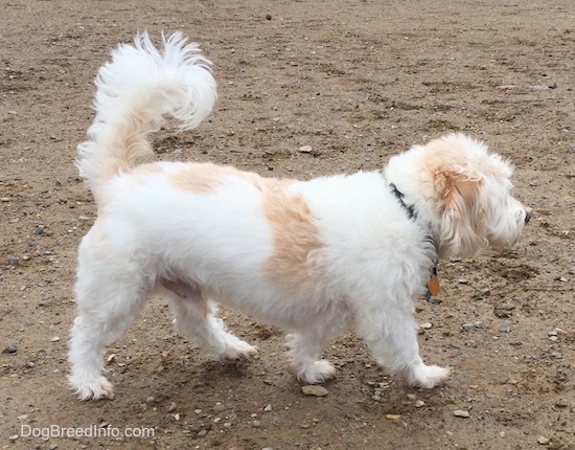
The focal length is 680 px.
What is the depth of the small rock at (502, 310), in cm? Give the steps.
Opposite edges: (493, 308), (514, 308)
Real size ≈ 11.6 cm
Apparent size = 514 - 493 = 21 px
Depth = focal length × real size / apparent size = 680 × 11.6 / 21 = 375.6 cm
